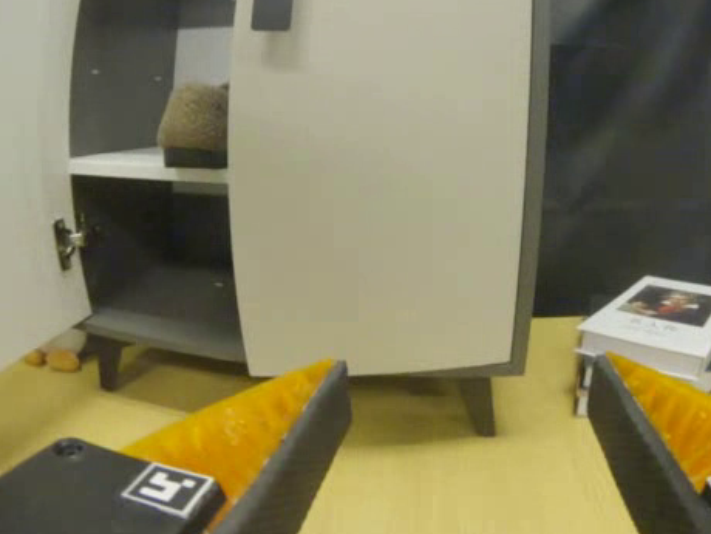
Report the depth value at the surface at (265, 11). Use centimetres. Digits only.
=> 31.9
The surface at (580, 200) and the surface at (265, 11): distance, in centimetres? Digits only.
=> 75.7
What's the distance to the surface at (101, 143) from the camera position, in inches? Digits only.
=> 21.3
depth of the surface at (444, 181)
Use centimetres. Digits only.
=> 40.6
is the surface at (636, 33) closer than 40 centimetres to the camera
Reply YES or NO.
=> NO
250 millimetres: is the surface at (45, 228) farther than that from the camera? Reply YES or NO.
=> YES
